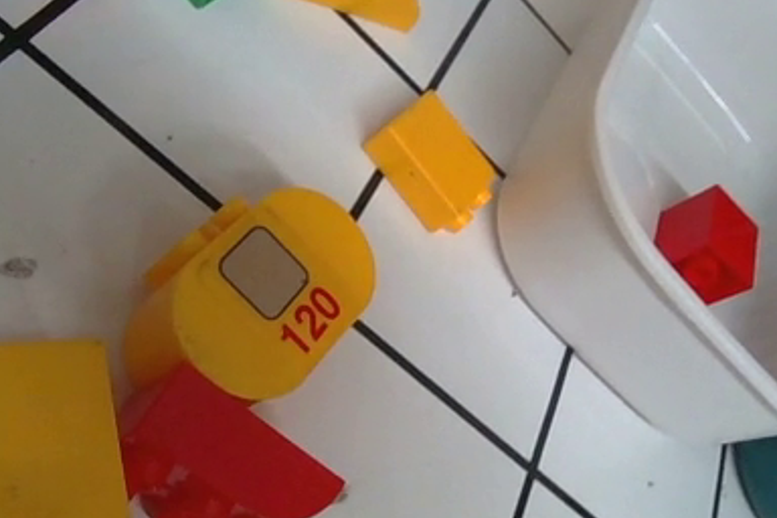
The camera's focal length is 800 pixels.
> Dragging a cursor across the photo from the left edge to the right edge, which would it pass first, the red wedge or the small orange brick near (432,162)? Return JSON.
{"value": "the red wedge"}
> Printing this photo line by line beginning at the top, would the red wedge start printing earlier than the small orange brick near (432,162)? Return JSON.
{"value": "no"}
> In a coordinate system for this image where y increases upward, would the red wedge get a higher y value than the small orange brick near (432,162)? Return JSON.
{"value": "no"}
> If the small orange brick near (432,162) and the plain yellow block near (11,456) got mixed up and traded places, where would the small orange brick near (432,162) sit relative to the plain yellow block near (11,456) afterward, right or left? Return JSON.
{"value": "left"}
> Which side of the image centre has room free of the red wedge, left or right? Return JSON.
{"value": "right"}
